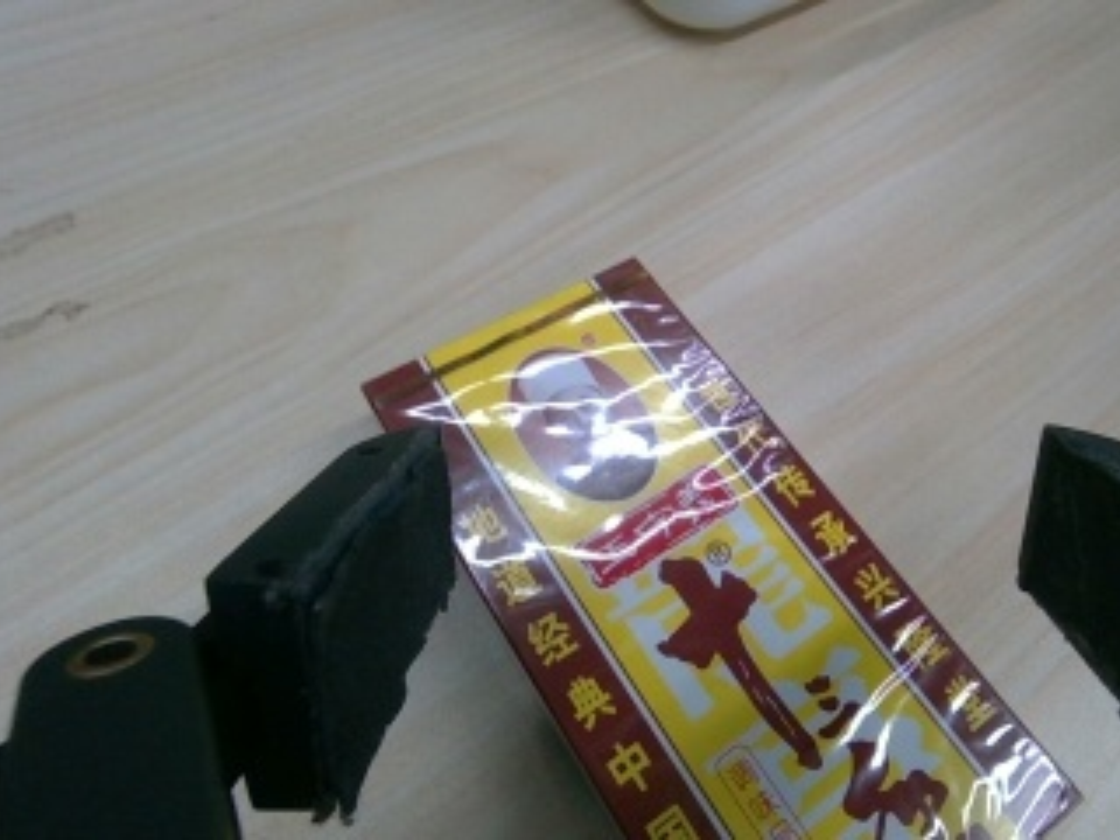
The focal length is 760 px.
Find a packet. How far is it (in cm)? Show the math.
Pixel: (778, 708)
Edges: (561, 727), (837, 500)
Apparent span = √((837 - 561)² + (727 - 500)²) = 357 px
Actual span ≈ 5.8 cm
Depth = focal length × actual span / apparent span = 760 × 5.8 / 357 = 12.3 cm
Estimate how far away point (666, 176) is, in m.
0.202
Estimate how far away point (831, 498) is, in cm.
13.3
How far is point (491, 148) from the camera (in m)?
0.201
